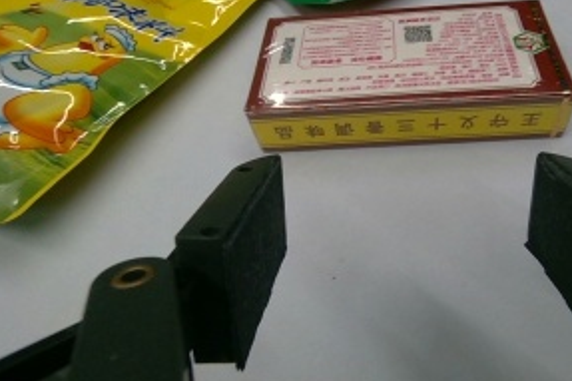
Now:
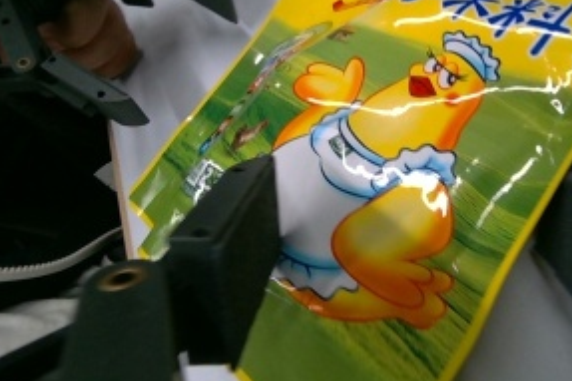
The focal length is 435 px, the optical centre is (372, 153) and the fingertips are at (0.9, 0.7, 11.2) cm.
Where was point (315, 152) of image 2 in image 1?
out of view
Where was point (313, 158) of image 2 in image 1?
out of view
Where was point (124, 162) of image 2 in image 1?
out of view
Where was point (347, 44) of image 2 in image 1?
[37, 18]
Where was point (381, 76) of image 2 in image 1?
[59, 38]
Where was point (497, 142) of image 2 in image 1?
[127, 76]
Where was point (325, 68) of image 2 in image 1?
[17, 28]
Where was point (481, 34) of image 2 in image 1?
[128, 28]
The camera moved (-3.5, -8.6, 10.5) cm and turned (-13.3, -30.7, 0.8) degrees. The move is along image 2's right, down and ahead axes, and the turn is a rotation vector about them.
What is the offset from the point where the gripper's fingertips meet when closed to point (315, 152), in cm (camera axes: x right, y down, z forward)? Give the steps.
Match in image 1: out of view, so can't triangulate
Depth ≈ 12.6 cm
Right of the camera = (x − centre x) × depth / focal length = (315 − 372) × 12.6 / 435 = -1.7 cm
Down from the camera = (y − centre y) × depth / focal length = (152 − 153) × 12.6 / 435 = 0.0 cm
Offset = (right, down, depth) − fingertips = (-1.7, 0.0, 12.6) − (0.9, 0.7, 11.2) = (-2.6, -0.7, 1.4) cm
Between the fingers? no
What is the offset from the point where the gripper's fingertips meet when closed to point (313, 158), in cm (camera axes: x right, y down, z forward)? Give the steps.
Match in image 1: out of view, so can't triangulate
Depth ≈ 12.5 cm
Right of the camera = (x − centre x) × depth / focal length = (313 − 372) × 12.5 / 435 = -1.7 cm
Down from the camera = (y − centre y) × depth / focal length = (158 − 153) × 12.5 / 435 = 0.1 cm
Offset = (right, down, depth) − fingertips = (-1.7, 0.1, 12.5) − (0.9, 0.7, 11.2) = (-2.6, -0.6, 1.3) cm
Between the fingers? maybe
